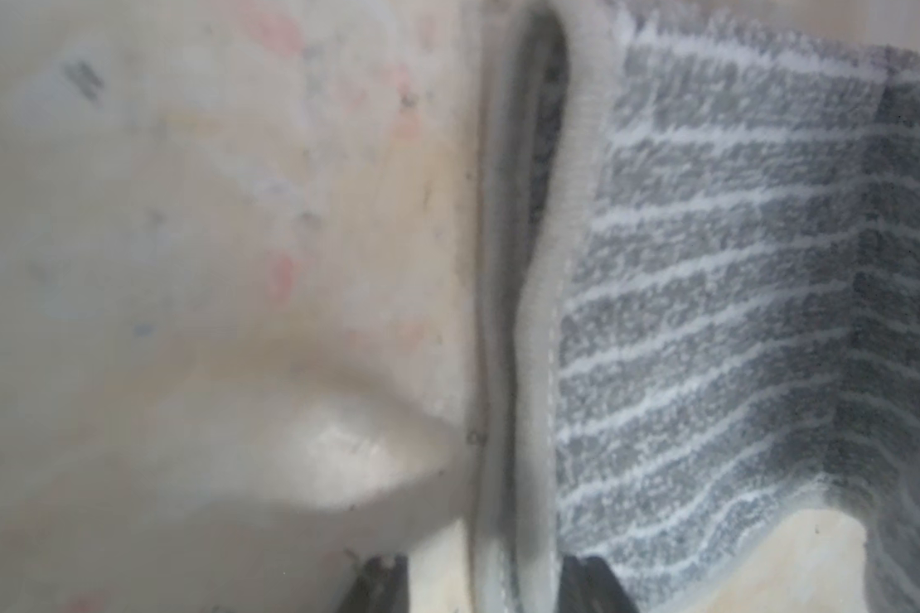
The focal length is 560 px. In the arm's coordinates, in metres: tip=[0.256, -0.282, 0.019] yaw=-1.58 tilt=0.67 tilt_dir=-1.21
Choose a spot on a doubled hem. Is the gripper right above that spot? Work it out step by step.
Doubled hem: pixel (525, 330)
Where the gripper would land: (445, 542)
Error right in the image ≈ 0.008 m
Error up in the image ≈ 0.040 m
Image right, in the arm's axes = (cos(yaw), sin(yaw)) = (cos(-1.58), sin(-1.58)) = (-0.009, -1.000)
Image up, in the arm's axes = (-sin(yaw), cos(yaw)) = (1.000, -0.009)
Move = error right · image right + error up · image up = 0.008 · (-0.009, -1.000) + 0.040 · (1.000, -0.009) = (0.040, -0.008) m
Goal = tip + move = (0.256, -0.282) + (0.040, -0.008) = (0.296, -0.290) m
Length of the move = √(0.040² + (-0.008)²) = 0.041 m
Lined up (within 0.02 m)? 0.041 ≥ 0.02, so no
